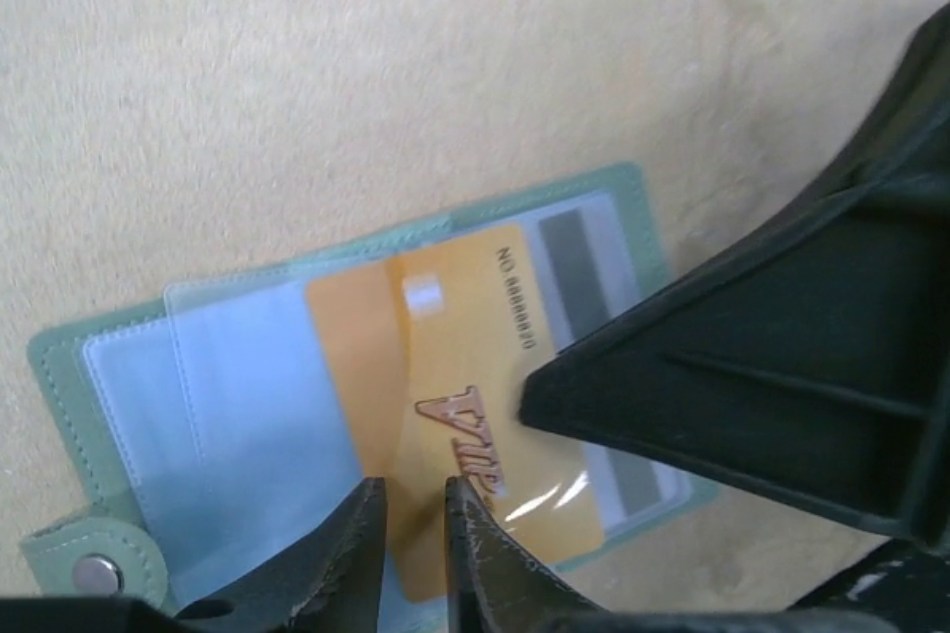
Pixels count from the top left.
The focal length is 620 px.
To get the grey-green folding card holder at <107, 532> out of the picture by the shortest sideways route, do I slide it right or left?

left

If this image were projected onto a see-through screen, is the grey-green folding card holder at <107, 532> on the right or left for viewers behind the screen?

right

